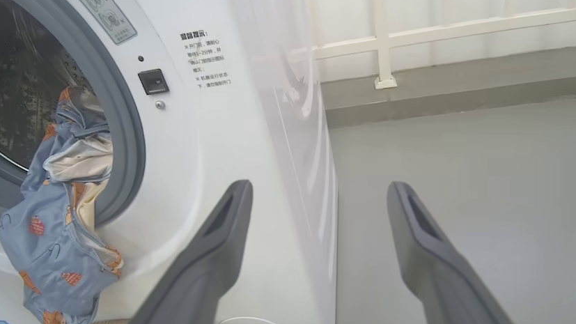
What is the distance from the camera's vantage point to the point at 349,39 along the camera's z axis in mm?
944

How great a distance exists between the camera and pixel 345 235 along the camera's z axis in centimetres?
68.0

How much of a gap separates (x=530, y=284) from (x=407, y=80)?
0.659 m

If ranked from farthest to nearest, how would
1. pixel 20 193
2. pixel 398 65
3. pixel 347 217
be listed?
pixel 398 65
pixel 347 217
pixel 20 193

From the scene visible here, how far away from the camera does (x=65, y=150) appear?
1.361ft

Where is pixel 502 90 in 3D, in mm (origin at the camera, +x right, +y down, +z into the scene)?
(577, -191, 861)

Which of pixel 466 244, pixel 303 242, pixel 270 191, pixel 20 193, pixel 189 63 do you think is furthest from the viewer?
pixel 466 244

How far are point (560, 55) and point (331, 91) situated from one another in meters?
0.676

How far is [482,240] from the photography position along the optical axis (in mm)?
588

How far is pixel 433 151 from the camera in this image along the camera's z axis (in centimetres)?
80.7

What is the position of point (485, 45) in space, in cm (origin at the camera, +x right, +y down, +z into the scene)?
(59.1, -34.6, 94.9)

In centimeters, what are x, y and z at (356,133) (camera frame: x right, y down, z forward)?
(19.4, -8.1, 95.1)

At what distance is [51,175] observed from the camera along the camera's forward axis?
0.409m

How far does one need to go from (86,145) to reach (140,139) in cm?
13.3

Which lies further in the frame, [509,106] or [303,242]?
[509,106]

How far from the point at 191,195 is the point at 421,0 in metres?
0.830

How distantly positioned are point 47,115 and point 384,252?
2.160 ft

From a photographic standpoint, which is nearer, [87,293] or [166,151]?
[166,151]

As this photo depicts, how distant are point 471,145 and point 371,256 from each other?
39.1cm

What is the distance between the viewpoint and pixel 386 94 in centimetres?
96.2

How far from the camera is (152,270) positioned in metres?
0.413

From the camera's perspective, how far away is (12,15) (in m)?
0.557

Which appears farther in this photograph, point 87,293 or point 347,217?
point 347,217
